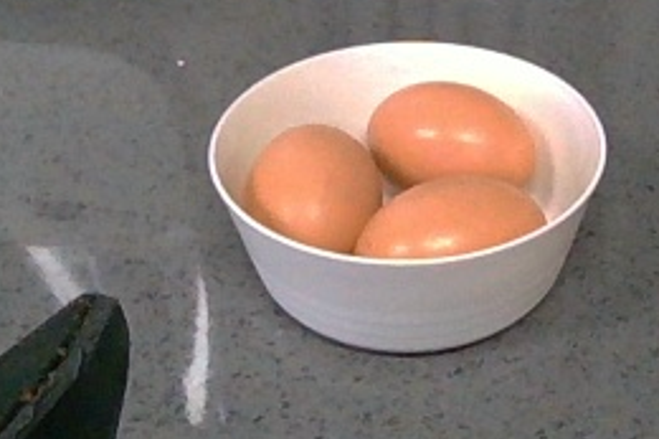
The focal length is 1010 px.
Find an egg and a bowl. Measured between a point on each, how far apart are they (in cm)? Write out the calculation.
Egg: at (313, 191), depth ~ 29.3 cm
Bowl: at (358, 300), depth ~ 27.1 cm
Gap across the image ~ 3.1 cm
Depth gap = 29.3 - 27.1 = 2.2 cm
Distance = sqrt(gap across the image**2 + depth gap**2) = sqrt(3.1**2 + 2.2**2) = 3.8 cm
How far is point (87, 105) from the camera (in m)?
0.414
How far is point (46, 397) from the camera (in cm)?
8.4
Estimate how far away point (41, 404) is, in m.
0.083
